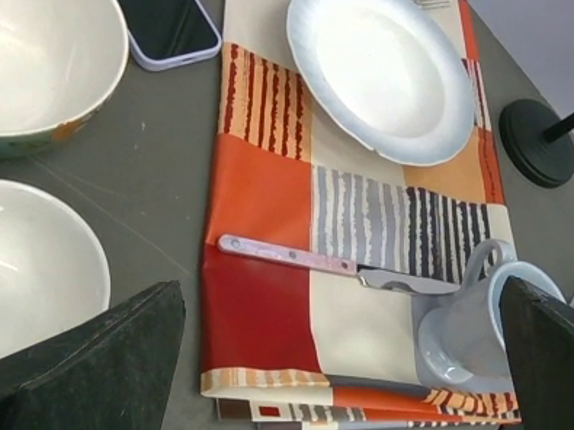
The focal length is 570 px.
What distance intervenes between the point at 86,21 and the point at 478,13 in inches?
22.17

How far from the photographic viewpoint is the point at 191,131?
450mm

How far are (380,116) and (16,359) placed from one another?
463 mm

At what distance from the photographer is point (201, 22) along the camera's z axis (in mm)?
482

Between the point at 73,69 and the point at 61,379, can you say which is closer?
the point at 61,379

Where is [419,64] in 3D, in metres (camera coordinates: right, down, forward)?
(0.135, -0.152, 0.567)

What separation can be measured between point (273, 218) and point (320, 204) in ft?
0.160

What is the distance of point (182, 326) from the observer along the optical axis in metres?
0.155

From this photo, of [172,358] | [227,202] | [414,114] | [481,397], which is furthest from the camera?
[414,114]

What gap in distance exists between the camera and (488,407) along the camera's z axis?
46.2cm

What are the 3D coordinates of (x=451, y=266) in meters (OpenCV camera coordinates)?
(0.150, 0.047, 0.508)

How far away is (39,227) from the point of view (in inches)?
12.88

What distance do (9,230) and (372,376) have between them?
0.266 m

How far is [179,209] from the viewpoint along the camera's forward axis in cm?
41.9

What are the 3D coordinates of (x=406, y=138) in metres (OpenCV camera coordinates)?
(0.109, -0.070, 0.513)

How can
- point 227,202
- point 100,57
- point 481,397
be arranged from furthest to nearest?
point 481,397 → point 227,202 → point 100,57

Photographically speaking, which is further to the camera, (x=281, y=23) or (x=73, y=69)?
(x=281, y=23)

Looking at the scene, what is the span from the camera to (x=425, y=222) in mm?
513

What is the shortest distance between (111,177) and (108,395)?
0.318 metres

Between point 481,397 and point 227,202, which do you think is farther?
point 481,397

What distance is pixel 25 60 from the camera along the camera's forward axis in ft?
1.312

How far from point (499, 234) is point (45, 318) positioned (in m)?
0.405

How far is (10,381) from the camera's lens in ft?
0.283
